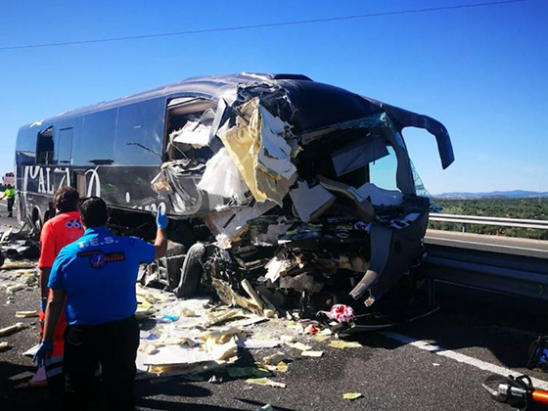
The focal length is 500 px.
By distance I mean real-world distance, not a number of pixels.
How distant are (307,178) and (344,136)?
3.08 ft

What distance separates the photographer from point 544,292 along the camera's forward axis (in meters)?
4.91

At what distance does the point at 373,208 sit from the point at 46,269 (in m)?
3.42

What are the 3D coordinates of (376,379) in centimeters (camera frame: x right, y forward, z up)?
(89, 429, -150)

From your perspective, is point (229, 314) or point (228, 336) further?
point (229, 314)

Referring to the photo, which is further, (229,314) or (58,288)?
(229,314)

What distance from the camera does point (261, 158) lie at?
523 centimetres

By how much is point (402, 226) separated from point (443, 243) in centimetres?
983

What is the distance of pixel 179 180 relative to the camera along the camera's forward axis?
706 centimetres

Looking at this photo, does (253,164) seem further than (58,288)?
Yes

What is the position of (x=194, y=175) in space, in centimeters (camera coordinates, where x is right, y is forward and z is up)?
(-109, 677, 41)

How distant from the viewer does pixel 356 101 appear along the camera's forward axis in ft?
21.5

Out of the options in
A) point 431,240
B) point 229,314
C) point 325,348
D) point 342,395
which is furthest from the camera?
point 431,240

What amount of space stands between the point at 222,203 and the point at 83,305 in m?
3.46

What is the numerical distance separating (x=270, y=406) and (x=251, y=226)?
2.82 m

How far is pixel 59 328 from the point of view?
406 cm

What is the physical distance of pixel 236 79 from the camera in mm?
6664

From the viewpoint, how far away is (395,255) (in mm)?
5458

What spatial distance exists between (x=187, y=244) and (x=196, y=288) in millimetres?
876

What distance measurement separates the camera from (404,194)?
6615 mm

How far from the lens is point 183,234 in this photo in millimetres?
8137

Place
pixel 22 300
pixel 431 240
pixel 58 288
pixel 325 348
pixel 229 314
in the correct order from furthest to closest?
pixel 431 240
pixel 22 300
pixel 229 314
pixel 325 348
pixel 58 288

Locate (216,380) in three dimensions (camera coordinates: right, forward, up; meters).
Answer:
(-0.50, 4.32, -1.52)
